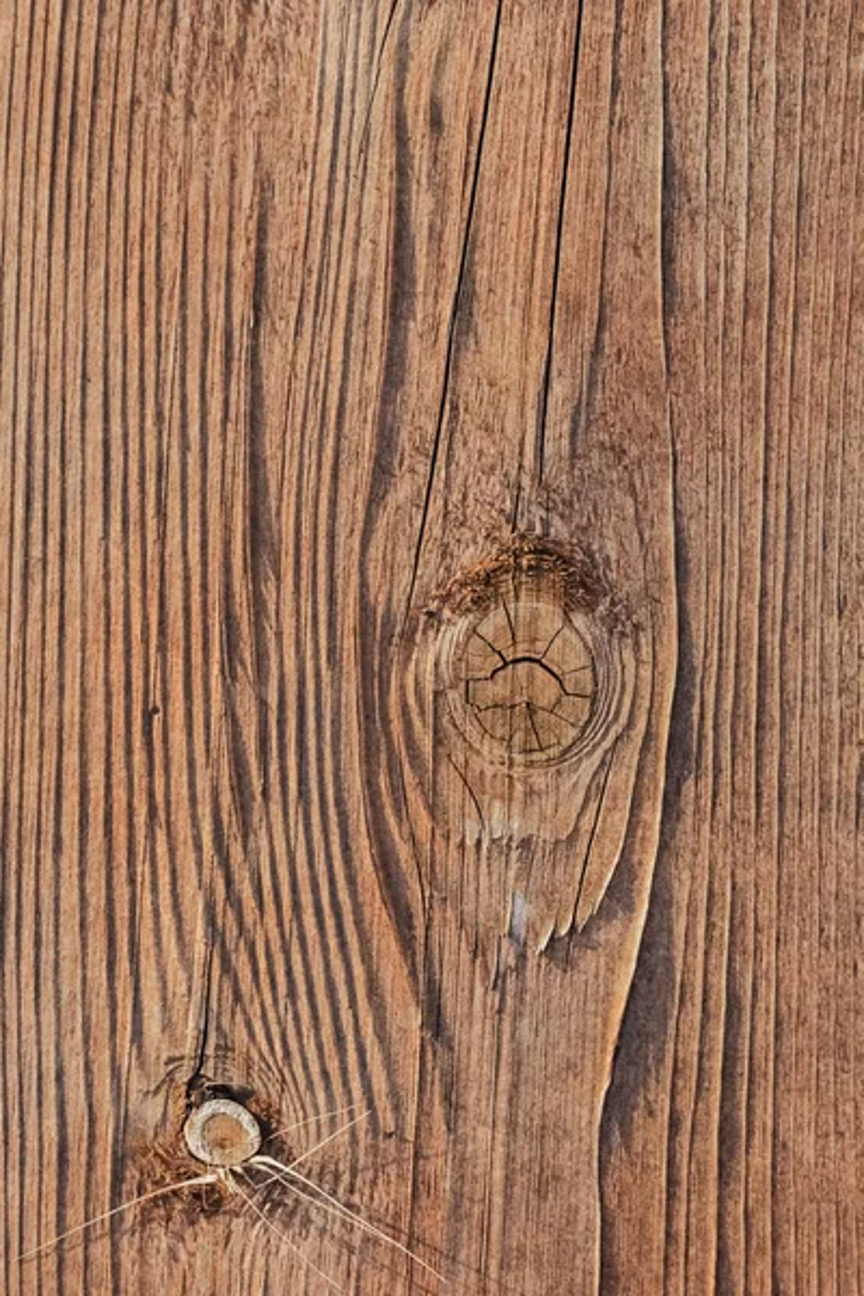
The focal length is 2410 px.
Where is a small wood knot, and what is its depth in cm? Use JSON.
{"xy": [523, 677], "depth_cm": 38.4}
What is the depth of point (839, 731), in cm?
38.5
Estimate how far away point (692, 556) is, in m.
0.386
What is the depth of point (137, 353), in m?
0.390
